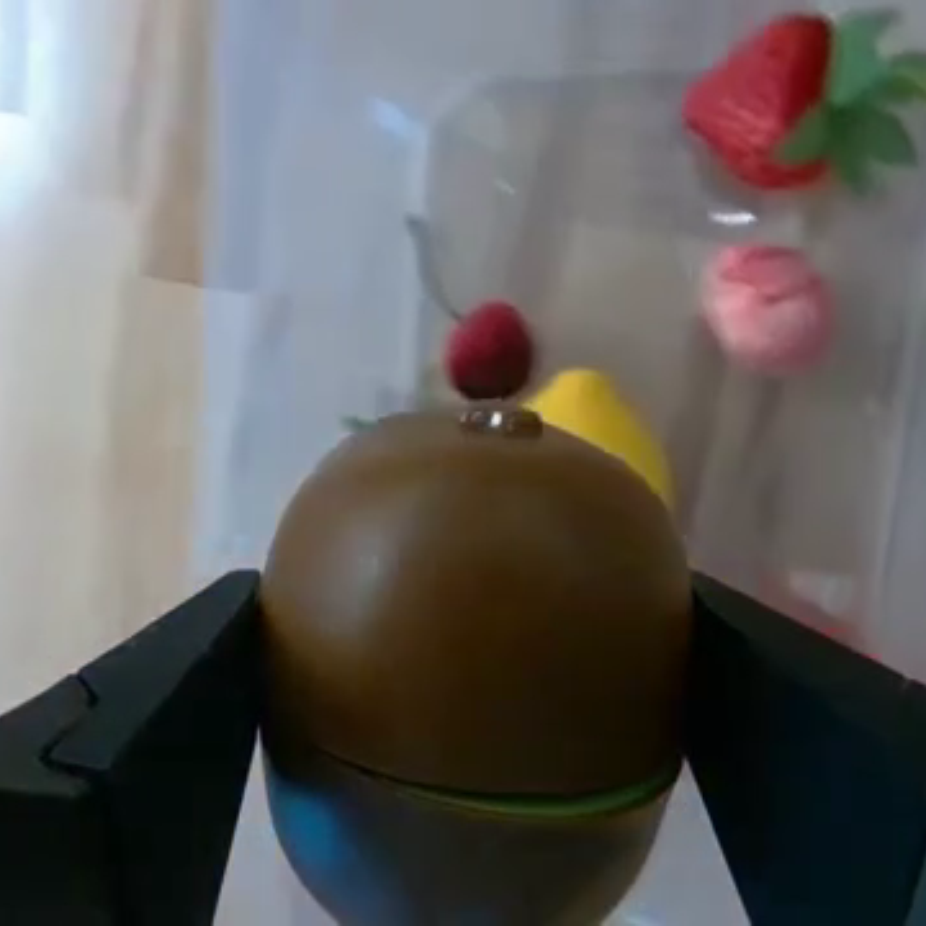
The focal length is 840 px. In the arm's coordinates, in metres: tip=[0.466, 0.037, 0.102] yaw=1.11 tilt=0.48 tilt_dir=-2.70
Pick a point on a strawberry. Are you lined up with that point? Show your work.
Strawberry: at (811, 96)
Spot straight below the gripper: (482, 615)
Gap right in the picture ≈ 0.042 m
Gap up in the picture ≈ 0.088 m
Picture right, in the arm's axes = (cos(yaw), sin(yaw)) = (cos(1.11), sin(1.11)) = (0.445, 0.896)
Picture up, in the arm's axes = (-sin(yaw), cos(yaw)) = (-0.896, 0.445)
Move = gap right × picture right + gap up × picture up = 0.042 × (0.445, 0.896) + 0.088 × (-0.896, 0.445) = (-0.060, 0.077) m
Target = tip + move = (0.466, 0.037) + (-0.060, 0.077) = (0.406, 0.114) m
Length of the move = √((-0.060)² + 0.077²) = 0.098 m
Lined up (within 0.02 m)? 0.098 ≥ 0.02, so no
